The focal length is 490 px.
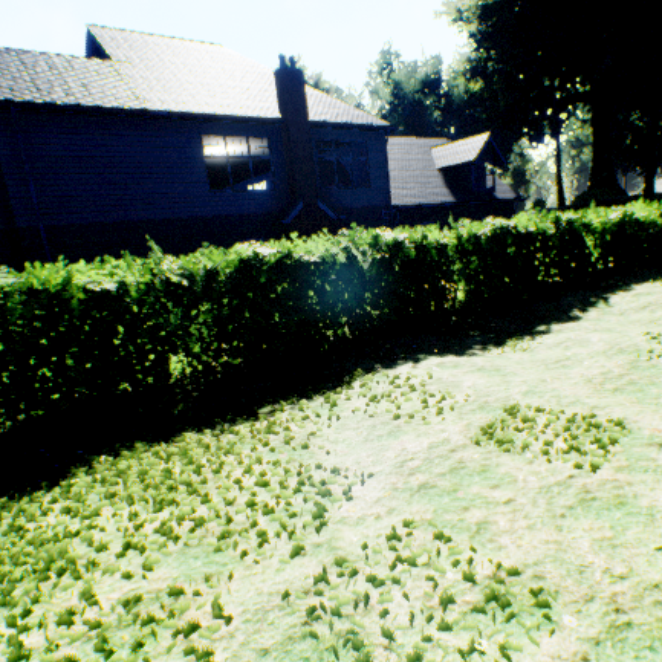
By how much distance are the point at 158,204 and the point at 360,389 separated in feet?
42.1

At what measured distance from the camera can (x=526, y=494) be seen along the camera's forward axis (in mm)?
4164

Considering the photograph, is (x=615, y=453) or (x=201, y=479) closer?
(x=615, y=453)

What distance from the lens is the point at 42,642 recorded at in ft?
10.6

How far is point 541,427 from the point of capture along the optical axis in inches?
209

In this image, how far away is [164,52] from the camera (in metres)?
20.9

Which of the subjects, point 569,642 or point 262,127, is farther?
point 262,127

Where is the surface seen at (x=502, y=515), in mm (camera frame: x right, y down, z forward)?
(1429, 1541, 3909)

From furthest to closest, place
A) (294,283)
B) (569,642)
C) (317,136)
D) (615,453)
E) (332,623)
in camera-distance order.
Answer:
1. (317,136)
2. (294,283)
3. (615,453)
4. (332,623)
5. (569,642)

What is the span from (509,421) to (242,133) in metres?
16.8

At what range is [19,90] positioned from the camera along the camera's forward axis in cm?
1529

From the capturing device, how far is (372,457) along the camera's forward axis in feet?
17.3

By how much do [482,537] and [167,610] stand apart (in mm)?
2378

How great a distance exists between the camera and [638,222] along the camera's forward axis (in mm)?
17504

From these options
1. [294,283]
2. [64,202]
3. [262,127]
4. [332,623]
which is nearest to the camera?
[332,623]

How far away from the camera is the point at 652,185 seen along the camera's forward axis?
123 feet

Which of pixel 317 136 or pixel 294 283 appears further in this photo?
pixel 317 136

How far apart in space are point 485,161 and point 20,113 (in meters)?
22.1

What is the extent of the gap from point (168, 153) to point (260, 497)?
15797 mm

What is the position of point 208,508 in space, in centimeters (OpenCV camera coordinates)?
(-116, 171, 464)

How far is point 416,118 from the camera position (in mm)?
71035

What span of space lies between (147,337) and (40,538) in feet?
13.3

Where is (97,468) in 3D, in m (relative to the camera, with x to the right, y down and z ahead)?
(-2.75, 1.64, 5.82)
